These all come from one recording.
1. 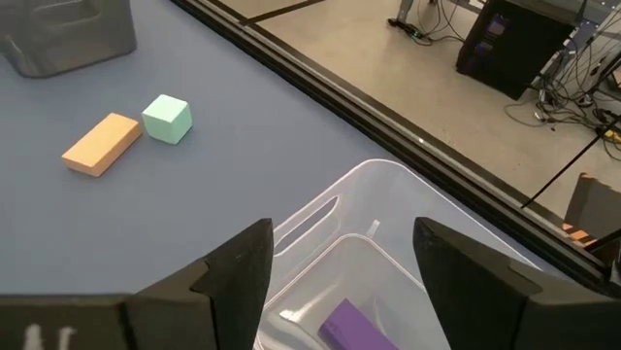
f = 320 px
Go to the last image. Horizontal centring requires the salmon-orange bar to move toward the right.
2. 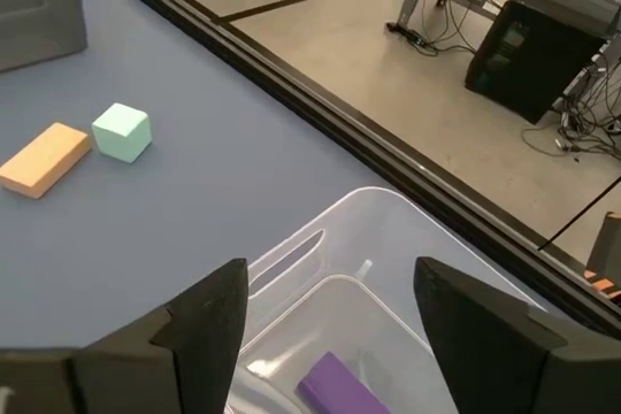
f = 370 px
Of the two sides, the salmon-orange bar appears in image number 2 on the left.
